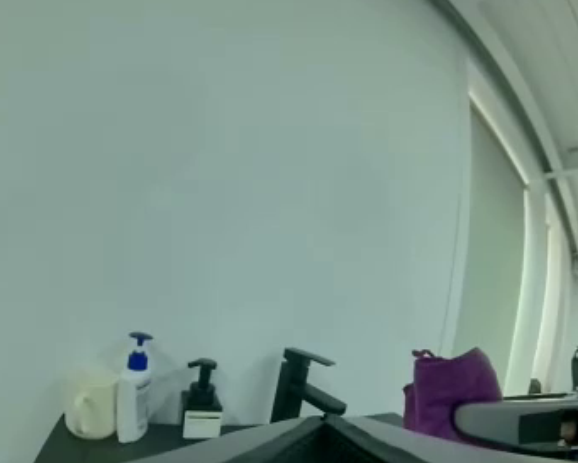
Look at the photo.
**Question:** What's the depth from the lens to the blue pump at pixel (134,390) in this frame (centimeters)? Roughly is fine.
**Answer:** 33 cm

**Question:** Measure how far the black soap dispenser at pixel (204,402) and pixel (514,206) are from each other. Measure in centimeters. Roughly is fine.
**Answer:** 243 cm

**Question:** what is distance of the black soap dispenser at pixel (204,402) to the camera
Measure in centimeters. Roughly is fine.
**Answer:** 39 cm

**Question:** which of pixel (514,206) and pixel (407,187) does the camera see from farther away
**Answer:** Pixel (514,206)

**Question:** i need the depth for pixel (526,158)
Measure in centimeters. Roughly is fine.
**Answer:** 166 cm

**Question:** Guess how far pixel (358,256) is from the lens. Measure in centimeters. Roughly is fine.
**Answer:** 63 cm

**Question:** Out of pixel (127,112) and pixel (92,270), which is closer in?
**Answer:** Pixel (92,270)

